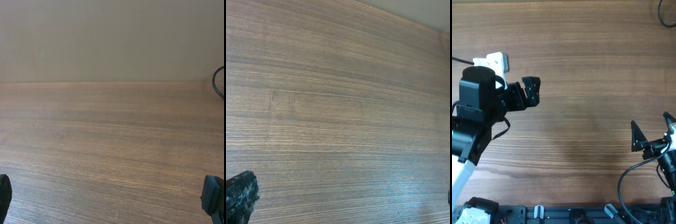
[request] Next, the distance between the surface at (251, 206) and the surface at (280, 63). Measure in m. Leave out the unit.
[reply] 0.315
[request] Which has the larger depth value, the surface at (363, 167) or the surface at (251, 206)?
[reply] surface at (363, 167)
[request] I'd like the distance from the camera to the surface at (364, 135). Measure in m. Leave out the unit.
[reply] 0.385
[request] Is the surface at (280, 63) at less than 0.6 m from the camera? (Y/N)
[reply] Y
[request] Estimate depth: the surface at (254, 92). Measure in m. Leave out the unit.
[reply] 0.341
[request] How far off is the surface at (363, 120) from whoever took this picture, in m? Leave out the unit.
[reply] 0.395
[request] Depth estimate for the surface at (227, 75), please. Measure in m. Leave out the unit.
[reply] 0.336
[request] how far is it the surface at (227, 75) to the surface at (254, 92)
Measure in m. Leave out the unit.
[reply] 0.047
